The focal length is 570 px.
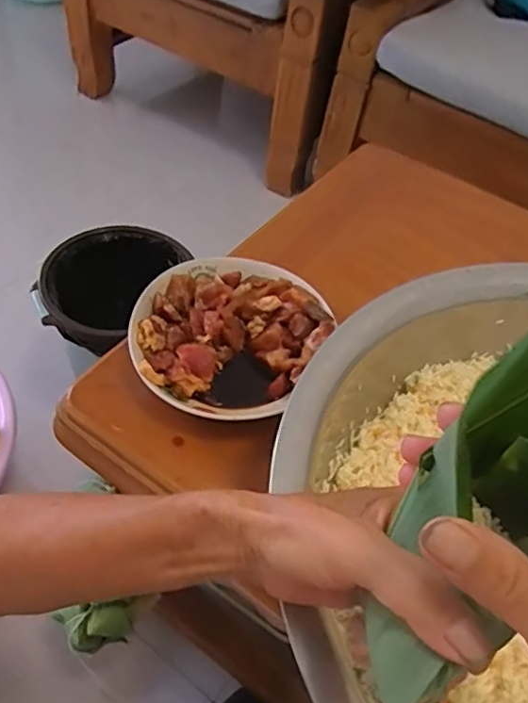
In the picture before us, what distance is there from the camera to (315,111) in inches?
48.78

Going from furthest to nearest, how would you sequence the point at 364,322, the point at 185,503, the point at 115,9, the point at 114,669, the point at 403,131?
the point at 115,9
the point at 403,131
the point at 114,669
the point at 364,322
the point at 185,503

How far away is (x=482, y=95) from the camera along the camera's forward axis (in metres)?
1.11

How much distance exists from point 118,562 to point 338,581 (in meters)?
0.11

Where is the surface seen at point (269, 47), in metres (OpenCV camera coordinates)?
(0.009, -0.636, 1.220)

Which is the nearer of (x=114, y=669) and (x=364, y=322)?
(x=364, y=322)

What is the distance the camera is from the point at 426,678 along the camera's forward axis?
19.0 centimetres

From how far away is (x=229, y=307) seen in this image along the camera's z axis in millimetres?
503

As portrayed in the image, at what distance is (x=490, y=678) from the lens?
0.31m

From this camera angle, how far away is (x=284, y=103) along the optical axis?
124.4cm

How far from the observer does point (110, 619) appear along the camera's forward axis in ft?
1.87

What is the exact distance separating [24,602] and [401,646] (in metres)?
0.18

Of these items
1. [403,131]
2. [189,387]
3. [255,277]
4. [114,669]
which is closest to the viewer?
[189,387]

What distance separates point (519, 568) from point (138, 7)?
4.889ft

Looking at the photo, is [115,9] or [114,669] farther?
[115,9]

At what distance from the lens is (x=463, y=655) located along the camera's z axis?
0.616 ft

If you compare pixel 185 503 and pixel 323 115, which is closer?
pixel 185 503

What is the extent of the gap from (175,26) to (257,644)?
1.30m

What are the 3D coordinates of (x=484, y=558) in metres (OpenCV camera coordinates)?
(0.065, 0.061, 0.169)

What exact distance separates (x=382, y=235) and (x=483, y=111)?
62.8 centimetres

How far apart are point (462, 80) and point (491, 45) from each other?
0.28m

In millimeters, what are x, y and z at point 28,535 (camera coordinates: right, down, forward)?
(-114, 90, 268)

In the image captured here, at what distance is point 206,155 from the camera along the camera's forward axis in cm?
153.5
